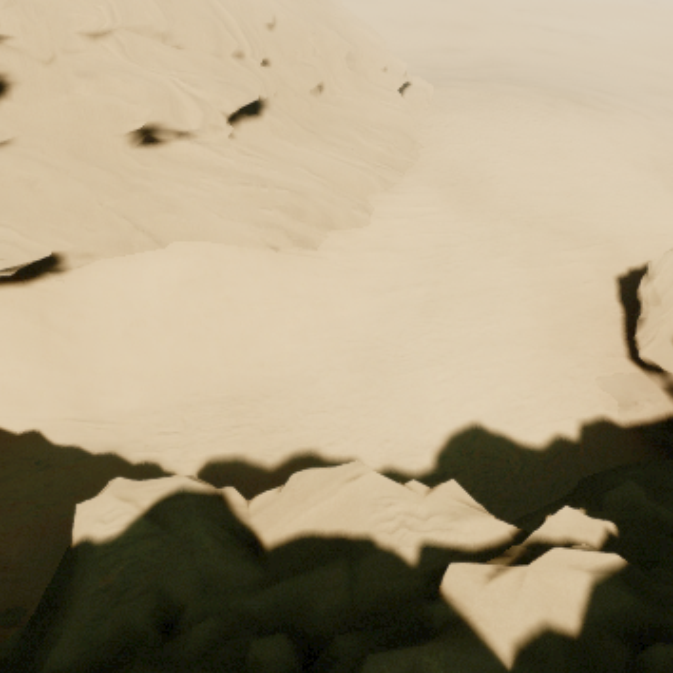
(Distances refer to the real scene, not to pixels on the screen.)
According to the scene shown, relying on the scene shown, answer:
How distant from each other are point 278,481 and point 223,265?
30.5 ft

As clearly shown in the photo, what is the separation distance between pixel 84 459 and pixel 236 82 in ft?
55.0

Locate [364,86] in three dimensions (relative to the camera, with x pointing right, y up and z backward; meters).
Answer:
(1.79, 15.26, -36.09)

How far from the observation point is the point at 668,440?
946 inches

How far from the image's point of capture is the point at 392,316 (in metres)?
27.3

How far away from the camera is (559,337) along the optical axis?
89.2 feet

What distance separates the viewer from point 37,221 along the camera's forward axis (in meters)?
22.8

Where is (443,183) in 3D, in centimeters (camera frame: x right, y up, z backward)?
(629, 888, -3407)

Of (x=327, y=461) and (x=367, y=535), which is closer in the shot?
(x=367, y=535)

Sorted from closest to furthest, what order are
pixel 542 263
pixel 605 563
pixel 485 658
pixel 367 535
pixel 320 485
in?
1. pixel 485 658
2. pixel 605 563
3. pixel 367 535
4. pixel 320 485
5. pixel 542 263

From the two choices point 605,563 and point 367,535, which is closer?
point 605,563

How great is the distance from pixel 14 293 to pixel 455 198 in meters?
21.6

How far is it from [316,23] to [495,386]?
22456 mm

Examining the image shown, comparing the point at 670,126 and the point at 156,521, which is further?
the point at 670,126

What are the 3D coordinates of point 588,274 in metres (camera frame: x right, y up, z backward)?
(13.14, 3.24, -30.14)

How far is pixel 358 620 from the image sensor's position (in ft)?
24.5

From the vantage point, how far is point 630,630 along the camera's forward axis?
21.1 feet

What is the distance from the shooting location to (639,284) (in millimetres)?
30266

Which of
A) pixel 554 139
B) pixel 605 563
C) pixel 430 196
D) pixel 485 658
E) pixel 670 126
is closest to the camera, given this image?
pixel 485 658

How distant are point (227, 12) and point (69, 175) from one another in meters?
10.6

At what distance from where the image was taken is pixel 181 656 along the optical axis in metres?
7.28

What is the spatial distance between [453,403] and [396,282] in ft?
22.6

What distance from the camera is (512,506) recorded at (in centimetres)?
2173
